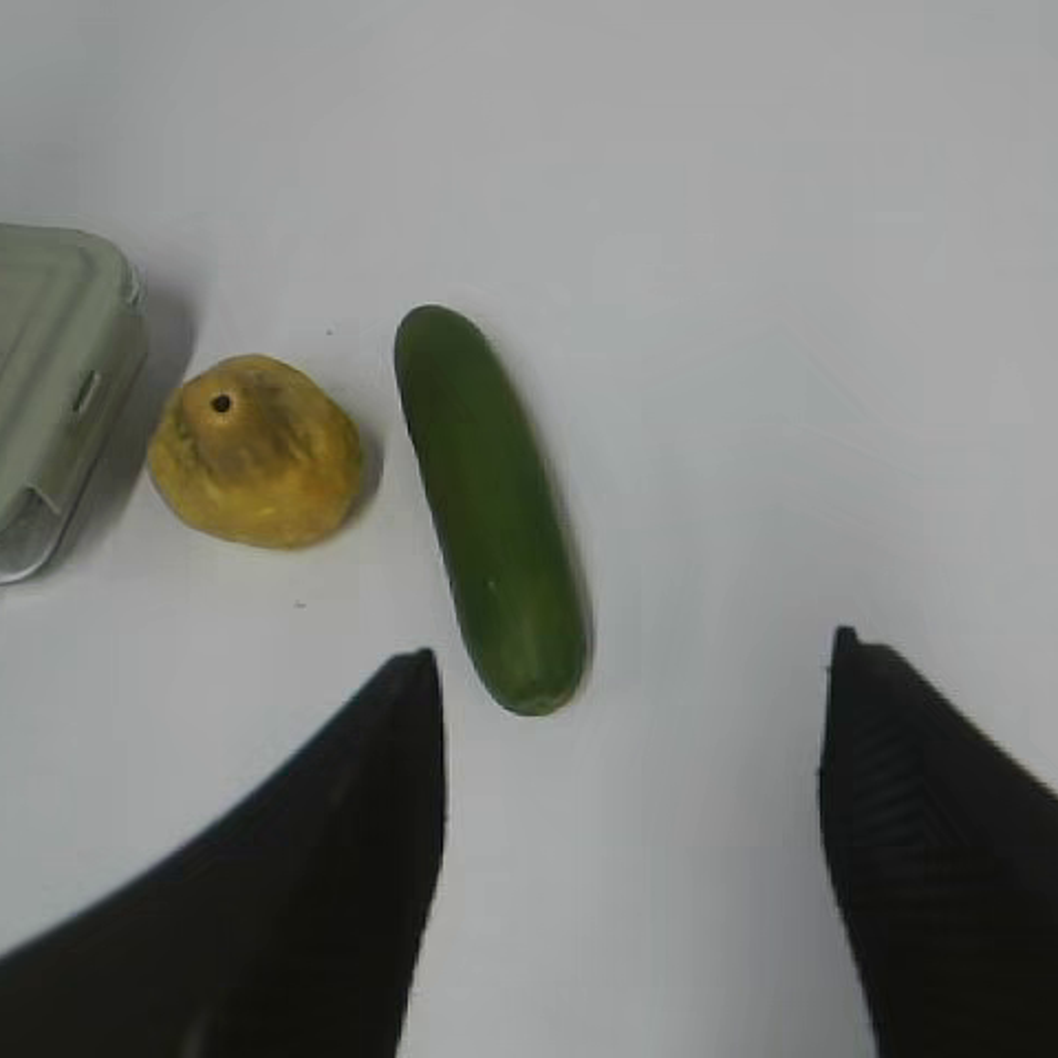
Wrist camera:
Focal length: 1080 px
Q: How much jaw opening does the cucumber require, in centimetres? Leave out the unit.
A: 4.2
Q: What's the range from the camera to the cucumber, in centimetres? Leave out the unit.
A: 35.1
